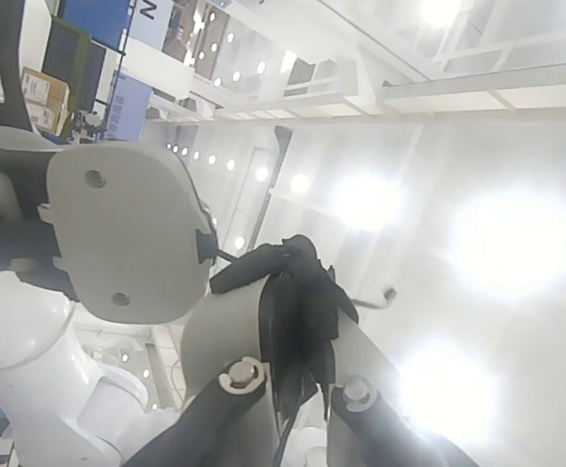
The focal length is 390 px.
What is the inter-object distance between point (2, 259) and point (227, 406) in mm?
101

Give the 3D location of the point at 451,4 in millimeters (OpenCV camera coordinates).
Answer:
(2376, -3058, 5885)

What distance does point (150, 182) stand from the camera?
0.12 m

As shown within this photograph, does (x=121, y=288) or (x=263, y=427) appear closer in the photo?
(x=263, y=427)

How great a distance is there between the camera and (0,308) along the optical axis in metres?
0.28

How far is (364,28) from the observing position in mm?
6087

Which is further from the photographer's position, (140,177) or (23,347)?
(23,347)

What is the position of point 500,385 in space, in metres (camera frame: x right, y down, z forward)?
(2.755, 1.948, 4.569)

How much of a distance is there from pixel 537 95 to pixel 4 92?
5.56 metres

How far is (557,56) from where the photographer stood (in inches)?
185.52

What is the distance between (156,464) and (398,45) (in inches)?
273.93

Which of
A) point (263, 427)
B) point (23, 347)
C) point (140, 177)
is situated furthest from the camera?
point (23, 347)

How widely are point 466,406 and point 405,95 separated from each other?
4348mm

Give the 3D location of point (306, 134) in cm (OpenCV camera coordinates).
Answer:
(42.9, -150.4, 675.9)

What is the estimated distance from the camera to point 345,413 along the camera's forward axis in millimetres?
81

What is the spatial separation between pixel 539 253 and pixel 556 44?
2409mm

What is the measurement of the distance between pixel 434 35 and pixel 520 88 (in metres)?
1.91

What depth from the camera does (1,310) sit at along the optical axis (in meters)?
0.28

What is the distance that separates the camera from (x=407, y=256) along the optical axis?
5610 millimetres

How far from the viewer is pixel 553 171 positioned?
4520 millimetres

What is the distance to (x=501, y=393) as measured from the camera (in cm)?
454.8

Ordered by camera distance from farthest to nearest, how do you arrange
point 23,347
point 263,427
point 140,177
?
point 23,347 → point 140,177 → point 263,427
